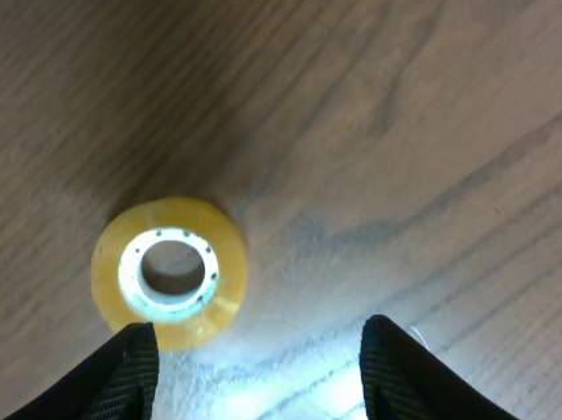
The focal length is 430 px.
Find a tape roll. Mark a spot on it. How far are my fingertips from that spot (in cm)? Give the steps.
Where the fingertips would meet: at (255, 355), depth: about 9.5 cm
Tape roll: at (191, 316), depth: about 15.8 cm
Ahead = object depth - fingertip depth = 15.8 - 9.5 = 6.3 cm
Right of the fingertips: about -2.4 cm
Down from the fingertips: about 0.9 cm
Total distance = sqrt(ahead^2 + right^2 + down^2) = sqrt(6.3^2 + (-2.4)^2 + 0.9^2) = 6.8 cm
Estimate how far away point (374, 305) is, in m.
0.17
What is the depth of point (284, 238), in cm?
17.0
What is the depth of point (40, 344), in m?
0.17
